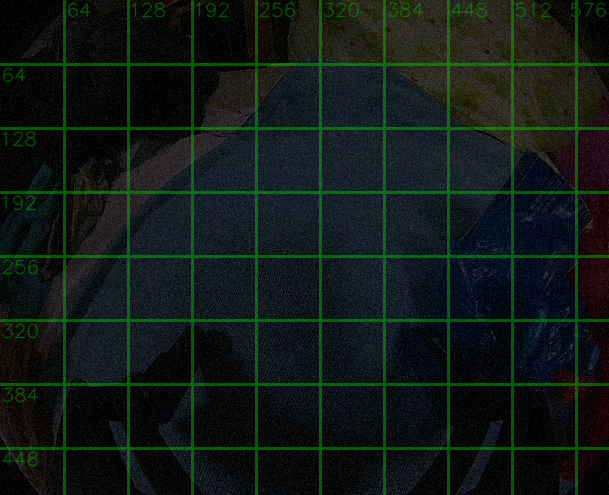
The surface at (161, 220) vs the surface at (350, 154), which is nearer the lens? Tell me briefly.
Closer: the surface at (161, 220)
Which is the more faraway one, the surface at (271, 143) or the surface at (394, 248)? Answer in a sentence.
I think the surface at (271, 143).
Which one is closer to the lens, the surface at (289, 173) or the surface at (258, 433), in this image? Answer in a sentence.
I'd say the surface at (258, 433).
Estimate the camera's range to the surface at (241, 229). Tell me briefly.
Roughly 15.9 cm from the viewpoint.
